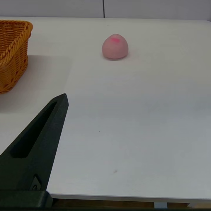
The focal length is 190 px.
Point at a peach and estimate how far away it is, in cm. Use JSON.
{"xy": [115, 47], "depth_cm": 44.9}
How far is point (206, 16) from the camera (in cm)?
63.5
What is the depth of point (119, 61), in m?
0.466
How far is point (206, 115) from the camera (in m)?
0.339
